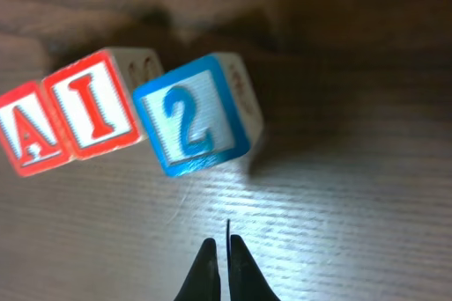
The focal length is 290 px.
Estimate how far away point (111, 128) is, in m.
0.092
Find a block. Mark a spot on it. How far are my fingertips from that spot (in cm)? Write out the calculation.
Where the fingertips would meet: at (214, 262), depth: about 9.5 cm
Block: at (196, 105), depth: about 8.1 cm
Forward = object depth - fingertip depth = 8.1 - 9.5 = -1.4 cm
Right of the fingertips: about -0.5 cm
Down from the fingertips: about -5.0 cm
Distance = sqrt(forward^2 + right^2 + down^2) = sqrt((-1.4)^2 + (-0.5)^2 + (-5.0)^2) = 5.2 cm
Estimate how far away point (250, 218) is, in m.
0.123
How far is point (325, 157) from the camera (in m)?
0.106
